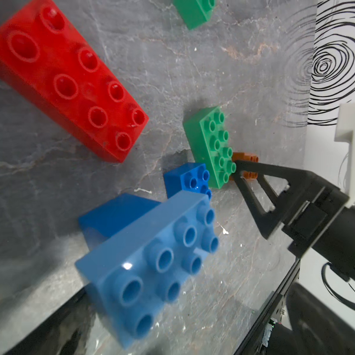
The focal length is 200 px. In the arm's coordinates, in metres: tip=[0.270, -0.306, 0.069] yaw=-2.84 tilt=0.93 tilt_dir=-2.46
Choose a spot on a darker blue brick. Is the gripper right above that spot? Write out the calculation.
Darker blue brick: pixel (114, 215)
Spot straight below the gripper: (119, 250)
Offset right in the picture ≈ -0.013 m
Offset up in the picture ≈ 0.030 m
Picture right, in the arm's axes = (cos(yaw), sin(yaw)) = (cos(-2.84), sin(-2.84)) = (-0.955, -0.297)
Picture up, in the arm's axes = (-sin(yaw), cos(yaw)) = (0.297, -0.955)
Move = offset right * picture right + offset up * picture up = -0.013 * (-0.955, -0.297) + 0.030 * (0.297, -0.955) = (0.021, -0.025) m
Target = tip + move = (0.270, -0.306) + (0.021, -0.025) = (0.291, -0.331) m
Length of the move = sqrt(0.021^2 + (-0.025)^2) = 0.033 m
Lined up (within 0.02 m)? 0.033 >= 0.02, so no
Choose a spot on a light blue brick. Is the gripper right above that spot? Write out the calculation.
Light blue brick: pixel (153, 262)
Spot straight below the gripper: (119, 250)
Offset right in the picture ≈ -0.020 m (as if seen from straight overhead; perspective puts the point's pixel right of the landing spot)
Offset up in the picture ≈ 0.023 m (as if seen from straight overhead; perspective puts the point's pixel below the landing spot)
Picture right, in the arm's axes = (cos(yaw), sin(yaw)) = (cos(-2.84), sin(-2.84)) = (-0.955, -0.297)
Picture up, in the arm's axes = (-sin(yaw), cos(yaw)) = (0.297, -0.955)
Move = offset right * picture right + offset up * picture up = -0.020 * (-0.955, -0.297) + 0.023 * (0.297, -0.955) = (0.026, -0.016) m
Target = tip + move = (0.270, -0.306) + (0.026, -0.016) = (0.296, -0.322) m
Length of the move = sqrt(0.026^2 + (-0.016)^2) = 0.031 m
Lined up (within 0.02 m)? 0.031 >= 0.02, so no
